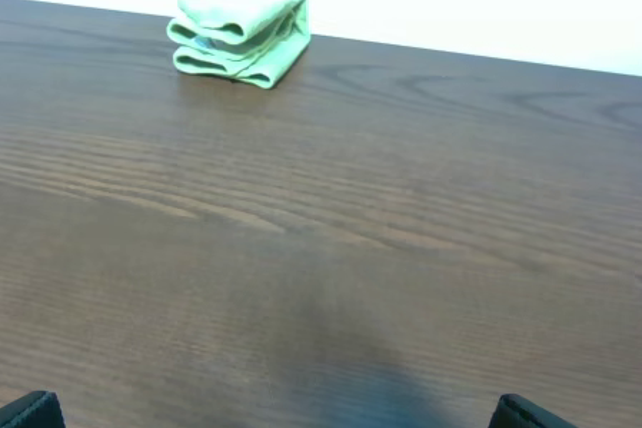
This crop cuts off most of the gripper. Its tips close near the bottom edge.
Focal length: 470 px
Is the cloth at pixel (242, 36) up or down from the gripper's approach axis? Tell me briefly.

The gripper should go up.

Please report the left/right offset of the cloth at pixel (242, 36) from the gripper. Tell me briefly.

About 2.8 cm to the left, I think.

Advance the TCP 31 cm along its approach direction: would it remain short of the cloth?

yes

